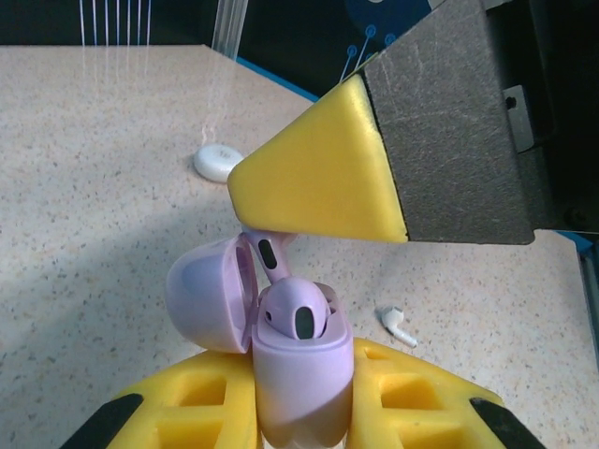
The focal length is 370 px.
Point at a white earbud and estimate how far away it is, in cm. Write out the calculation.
Position in the image: (397, 324)
Opposite edges: (388, 309), (405, 343)
Span in the image = sqrt((405 - 388)^2 + (343 - 309)^2) = 38 px
Actual span ≈ 2.7 cm
Depth = focal length * actual span / span in the image = 370 * 2.7 / 38 = 26.3 cm
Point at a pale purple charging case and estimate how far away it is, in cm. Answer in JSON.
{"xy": [301, 370], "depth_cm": 6.5}
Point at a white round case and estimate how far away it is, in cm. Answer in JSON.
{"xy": [217, 162], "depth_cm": 34.0}
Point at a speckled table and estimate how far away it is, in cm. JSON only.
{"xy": [94, 234], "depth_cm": 25.3}
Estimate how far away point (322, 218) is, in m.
0.080
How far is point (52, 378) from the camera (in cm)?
17.5
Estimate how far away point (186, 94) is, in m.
0.488
